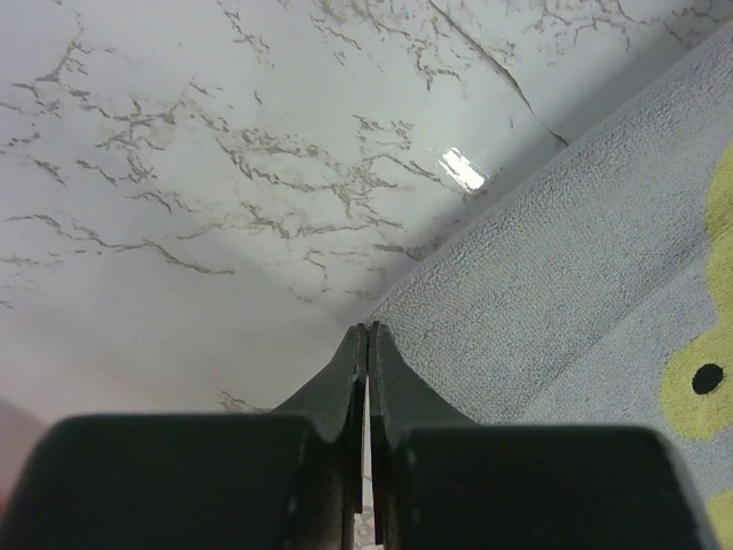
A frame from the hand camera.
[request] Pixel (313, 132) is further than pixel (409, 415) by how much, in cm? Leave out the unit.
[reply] 7.0
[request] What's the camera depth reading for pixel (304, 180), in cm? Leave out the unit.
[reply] 15.0
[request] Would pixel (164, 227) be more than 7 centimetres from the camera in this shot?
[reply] Yes.
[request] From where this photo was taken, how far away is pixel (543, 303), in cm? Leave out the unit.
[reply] 16.2
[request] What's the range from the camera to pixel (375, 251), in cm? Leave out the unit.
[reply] 15.9
